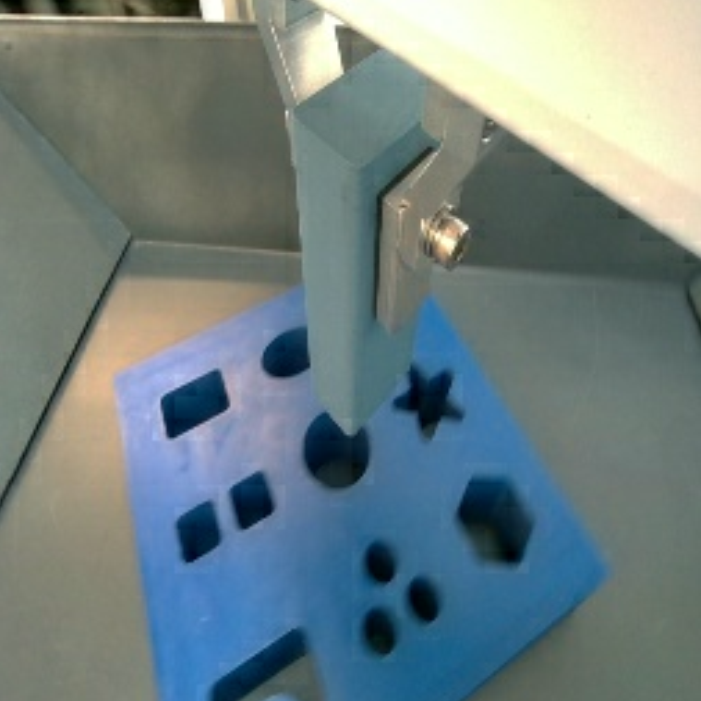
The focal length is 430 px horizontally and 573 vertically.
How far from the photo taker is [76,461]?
0.322 meters

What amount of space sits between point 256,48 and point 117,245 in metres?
0.203

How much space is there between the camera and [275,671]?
0.242 meters

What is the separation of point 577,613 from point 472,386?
123 mm

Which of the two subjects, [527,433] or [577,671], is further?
[527,433]

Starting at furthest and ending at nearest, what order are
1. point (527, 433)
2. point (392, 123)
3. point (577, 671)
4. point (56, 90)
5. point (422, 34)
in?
point (56, 90), point (527, 433), point (577, 671), point (392, 123), point (422, 34)

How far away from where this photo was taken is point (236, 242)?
0.431 m

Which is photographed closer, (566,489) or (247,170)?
(566,489)

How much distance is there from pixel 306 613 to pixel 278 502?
1.97 inches

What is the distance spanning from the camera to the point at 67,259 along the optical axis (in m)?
0.387

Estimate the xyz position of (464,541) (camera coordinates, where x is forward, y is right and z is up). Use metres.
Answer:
(0.241, 0.063, -0.080)

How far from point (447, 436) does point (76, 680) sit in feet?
0.822

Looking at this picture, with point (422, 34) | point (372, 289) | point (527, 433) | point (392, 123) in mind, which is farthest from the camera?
point (527, 433)

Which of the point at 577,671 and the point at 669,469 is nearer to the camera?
the point at 577,671

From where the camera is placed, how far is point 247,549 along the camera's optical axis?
24.0cm

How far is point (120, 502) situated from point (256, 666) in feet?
0.487

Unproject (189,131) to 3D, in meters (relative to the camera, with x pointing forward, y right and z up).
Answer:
(0.389, -0.146, 0.149)

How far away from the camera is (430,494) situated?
0.255 meters

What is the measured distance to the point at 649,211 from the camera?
63 mm

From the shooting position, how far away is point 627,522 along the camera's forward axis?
297 mm

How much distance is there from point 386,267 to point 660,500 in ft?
0.949

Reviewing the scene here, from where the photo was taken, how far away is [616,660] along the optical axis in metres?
0.257

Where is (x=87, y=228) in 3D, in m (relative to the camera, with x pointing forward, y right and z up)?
(0.407, -0.252, 0.088)
